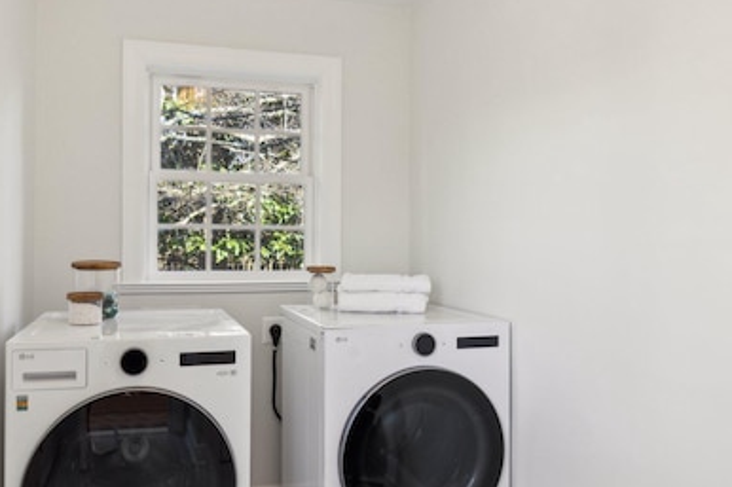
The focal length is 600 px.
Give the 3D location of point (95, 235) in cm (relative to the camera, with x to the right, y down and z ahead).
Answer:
(-119, -3, 255)

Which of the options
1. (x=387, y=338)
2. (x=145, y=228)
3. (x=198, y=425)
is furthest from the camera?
(x=145, y=228)

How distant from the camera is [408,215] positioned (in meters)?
3.06

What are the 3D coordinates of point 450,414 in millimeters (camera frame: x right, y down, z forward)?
(282, 585, 2133)

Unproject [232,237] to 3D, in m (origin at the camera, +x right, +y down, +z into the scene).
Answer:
(-0.66, -0.03, 2.91)

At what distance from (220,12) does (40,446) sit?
1.99 m

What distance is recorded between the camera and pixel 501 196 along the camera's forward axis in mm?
2299

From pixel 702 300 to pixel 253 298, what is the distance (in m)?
1.84

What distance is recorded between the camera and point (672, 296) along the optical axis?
5.27 feet

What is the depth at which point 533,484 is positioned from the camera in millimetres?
2138

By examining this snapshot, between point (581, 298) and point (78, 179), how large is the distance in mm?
2048

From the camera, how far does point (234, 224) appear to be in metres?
2.90

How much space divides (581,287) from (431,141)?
117 centimetres

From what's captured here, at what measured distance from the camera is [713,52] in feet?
4.88

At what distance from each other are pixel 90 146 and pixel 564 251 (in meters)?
1.97

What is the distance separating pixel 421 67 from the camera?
2949mm

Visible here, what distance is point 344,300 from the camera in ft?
7.88

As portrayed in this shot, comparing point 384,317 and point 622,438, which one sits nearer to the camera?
point 622,438

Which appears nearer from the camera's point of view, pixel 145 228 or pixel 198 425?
pixel 198 425

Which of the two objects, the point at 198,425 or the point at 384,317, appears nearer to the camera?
the point at 198,425

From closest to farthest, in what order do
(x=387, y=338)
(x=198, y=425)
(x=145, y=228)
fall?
(x=198, y=425)
(x=387, y=338)
(x=145, y=228)

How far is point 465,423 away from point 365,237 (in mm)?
1122

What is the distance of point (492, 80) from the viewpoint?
2355 mm
